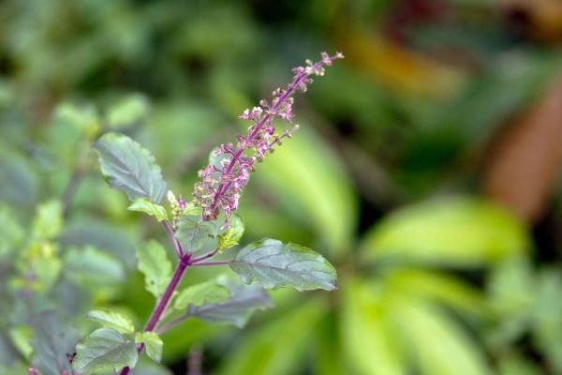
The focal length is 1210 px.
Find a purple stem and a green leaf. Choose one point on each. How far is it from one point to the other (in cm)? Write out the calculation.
Purple stem: pixel (165, 298), depth ≈ 39.9 cm
Green leaf: pixel (447, 234), depth ≈ 92.2 cm
Gap in the image plane ≈ 16.5 cm
Depth gap = 92.2 − 39.9 = 52.3 cm
Total distance = √(gap in the image plane² + depth gap²) = √(16.5² + 52.3²) = 54.8 cm
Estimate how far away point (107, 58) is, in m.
1.19
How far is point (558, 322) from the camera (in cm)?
85.7
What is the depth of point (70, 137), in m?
0.64
